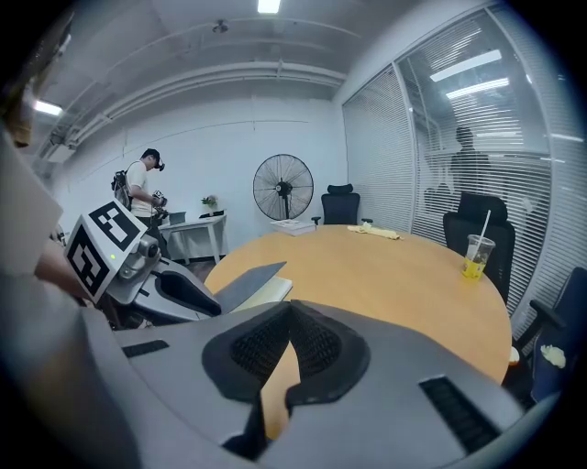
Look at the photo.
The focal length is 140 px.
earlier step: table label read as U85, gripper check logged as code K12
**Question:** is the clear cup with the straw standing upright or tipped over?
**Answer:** the cup is standing upright.

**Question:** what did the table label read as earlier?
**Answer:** the table label read as U85.

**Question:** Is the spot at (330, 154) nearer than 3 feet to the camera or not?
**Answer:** nope

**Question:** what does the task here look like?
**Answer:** handling items at a table with grippers

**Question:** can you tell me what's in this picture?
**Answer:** a gripper's view of a room with a rounded wooden table, a drink cup with a straw, dark office chairs, a big black fan and a person standing by a small white table at the back.

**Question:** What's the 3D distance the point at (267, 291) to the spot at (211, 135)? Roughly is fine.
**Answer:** 8 feet

